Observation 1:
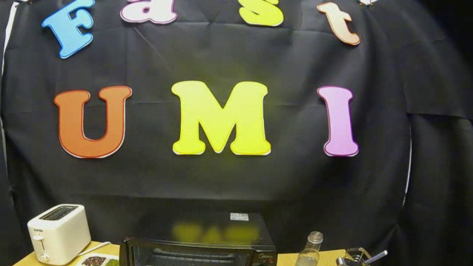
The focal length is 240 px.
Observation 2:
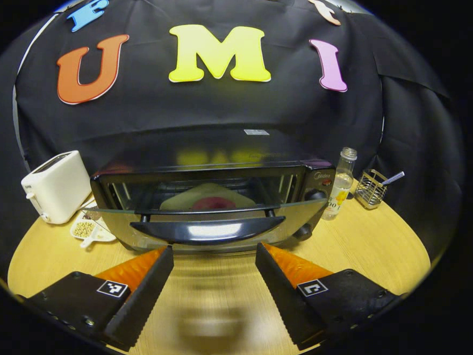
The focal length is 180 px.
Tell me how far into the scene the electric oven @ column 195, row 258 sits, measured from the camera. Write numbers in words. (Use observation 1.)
Fifty-three centimetres
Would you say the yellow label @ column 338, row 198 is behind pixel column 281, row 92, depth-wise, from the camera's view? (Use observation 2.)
Nope
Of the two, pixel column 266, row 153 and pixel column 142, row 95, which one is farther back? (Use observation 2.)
Pixel column 142, row 95
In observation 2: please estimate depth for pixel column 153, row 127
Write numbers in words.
Forty-four centimetres
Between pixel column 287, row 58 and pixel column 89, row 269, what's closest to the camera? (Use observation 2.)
Pixel column 89, row 269
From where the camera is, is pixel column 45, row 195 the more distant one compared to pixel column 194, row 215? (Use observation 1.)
Yep
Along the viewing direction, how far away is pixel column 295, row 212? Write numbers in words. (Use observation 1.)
Seventy-seven centimetres
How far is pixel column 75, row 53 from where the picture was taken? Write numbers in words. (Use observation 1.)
Seventy-one centimetres
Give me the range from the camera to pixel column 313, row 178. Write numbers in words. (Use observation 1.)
Seventy-eight centimetres
